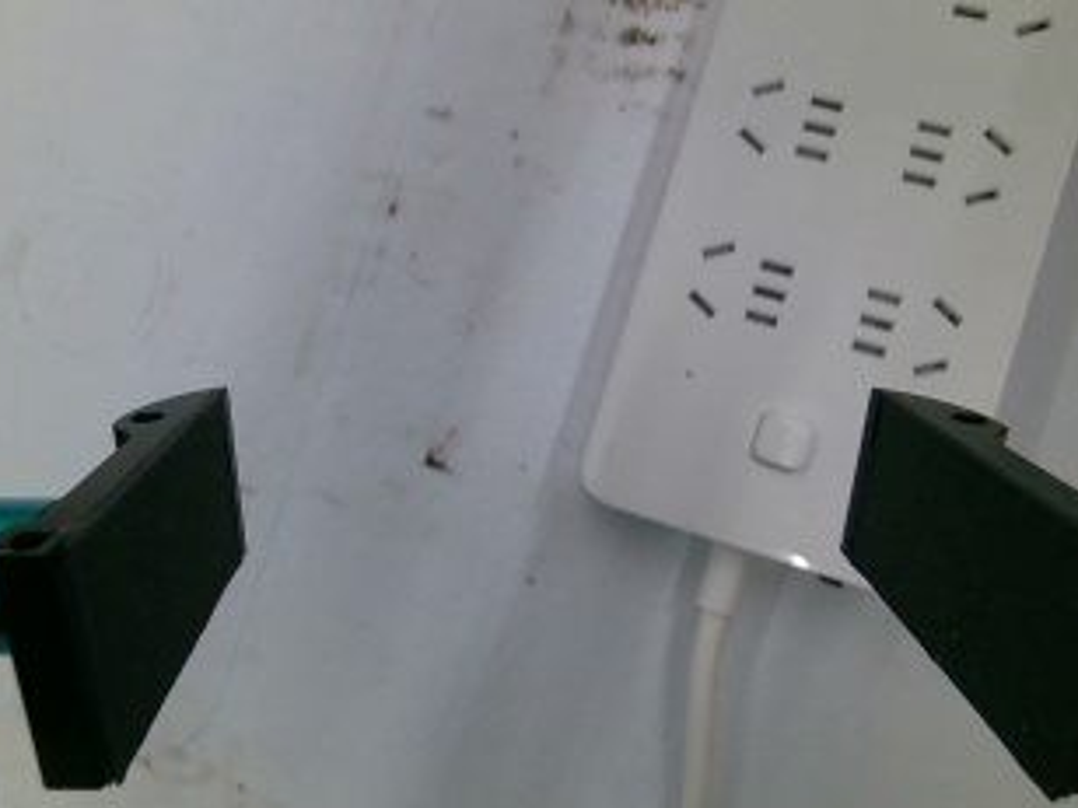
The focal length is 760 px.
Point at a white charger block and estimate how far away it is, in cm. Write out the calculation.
Position in the image: (838, 271)
Edge pixels: (667, 197), (1026, 305)
Size in the image = √((1026 - 667)² + (305 - 197)²) = 375 px
Actual size ≈ 8.6 cm
Distance = focal length × actual size / size in the image = 760 × 8.6 / 375 = 17.4 cm
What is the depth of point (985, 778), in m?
0.193
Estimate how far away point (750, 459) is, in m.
0.179
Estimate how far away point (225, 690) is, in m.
0.224
